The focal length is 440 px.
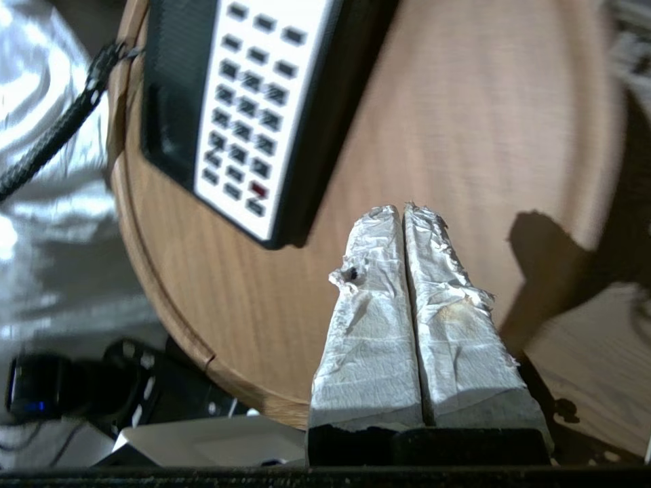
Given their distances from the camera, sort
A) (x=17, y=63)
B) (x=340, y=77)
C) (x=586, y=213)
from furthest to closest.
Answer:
(x=17, y=63), (x=340, y=77), (x=586, y=213)

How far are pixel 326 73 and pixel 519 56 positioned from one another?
94mm

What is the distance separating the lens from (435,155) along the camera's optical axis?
224mm

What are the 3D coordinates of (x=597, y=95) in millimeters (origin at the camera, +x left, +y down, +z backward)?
(-116, -64, -178)

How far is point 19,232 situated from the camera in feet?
1.97

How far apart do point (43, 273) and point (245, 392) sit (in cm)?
45.6

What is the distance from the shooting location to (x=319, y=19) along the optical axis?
21.5cm

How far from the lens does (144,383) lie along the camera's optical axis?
705mm

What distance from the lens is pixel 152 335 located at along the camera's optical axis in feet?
2.73

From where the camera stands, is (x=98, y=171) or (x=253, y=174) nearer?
(x=253, y=174)

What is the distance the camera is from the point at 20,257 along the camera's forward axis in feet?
2.04

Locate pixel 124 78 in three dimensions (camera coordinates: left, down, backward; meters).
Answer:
(0.173, -0.142, -0.391)

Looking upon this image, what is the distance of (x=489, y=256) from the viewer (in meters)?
0.22

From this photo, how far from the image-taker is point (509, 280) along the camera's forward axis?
214 mm

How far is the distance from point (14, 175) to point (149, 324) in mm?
524

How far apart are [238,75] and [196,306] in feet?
0.69

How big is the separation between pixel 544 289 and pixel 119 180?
0.38 m

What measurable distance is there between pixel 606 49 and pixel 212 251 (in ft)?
0.96

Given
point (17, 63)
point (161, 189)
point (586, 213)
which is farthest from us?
point (17, 63)

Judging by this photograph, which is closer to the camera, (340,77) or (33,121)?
(340,77)

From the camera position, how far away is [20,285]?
64.0cm

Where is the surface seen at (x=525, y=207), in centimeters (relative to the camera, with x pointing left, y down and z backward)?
(-9.6, -1.8, -20.3)

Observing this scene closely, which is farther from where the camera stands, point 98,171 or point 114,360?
point 114,360
